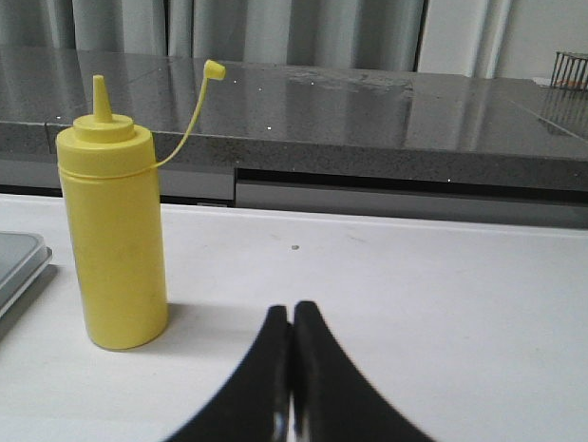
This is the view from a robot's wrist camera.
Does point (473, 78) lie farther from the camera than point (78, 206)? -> Yes
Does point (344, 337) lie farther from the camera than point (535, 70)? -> No
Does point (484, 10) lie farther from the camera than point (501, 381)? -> Yes
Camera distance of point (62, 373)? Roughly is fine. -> 34 cm
